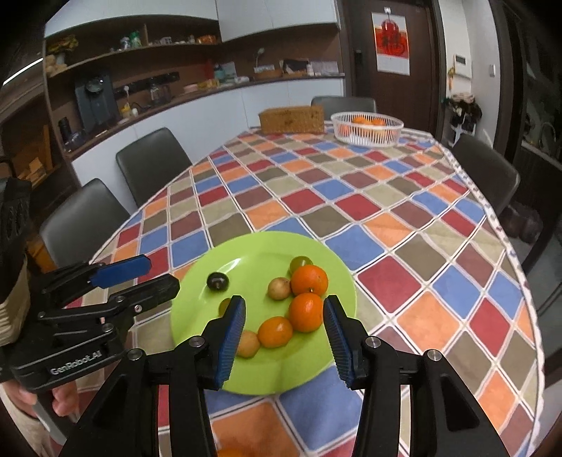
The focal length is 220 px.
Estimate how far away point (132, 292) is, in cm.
10.9
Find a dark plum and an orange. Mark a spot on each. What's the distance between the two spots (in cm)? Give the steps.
Dark plum: at (217, 281), depth ≈ 25.7 cm
Orange: at (306, 312), depth ≈ 19.9 cm
Difference across the image ≈ 10.5 cm
Depth difference = 25.7 - 19.9 = 5.8 cm
Distance = √(difference across the image² + depth difference²) = √(10.5² + 5.8²) = 12.0 cm
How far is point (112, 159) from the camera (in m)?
0.731
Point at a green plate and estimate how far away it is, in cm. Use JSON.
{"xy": [245, 257], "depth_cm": 30.0}
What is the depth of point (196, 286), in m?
0.265
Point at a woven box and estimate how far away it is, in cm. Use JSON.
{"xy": [292, 120], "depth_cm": 74.9}
